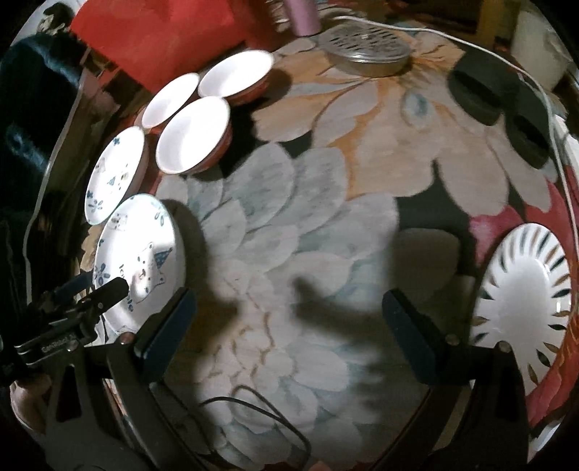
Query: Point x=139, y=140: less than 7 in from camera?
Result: no
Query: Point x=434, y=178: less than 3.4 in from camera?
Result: no
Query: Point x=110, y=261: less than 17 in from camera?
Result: yes
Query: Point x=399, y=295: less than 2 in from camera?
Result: no
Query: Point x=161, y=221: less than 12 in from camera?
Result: yes
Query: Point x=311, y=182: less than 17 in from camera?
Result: yes
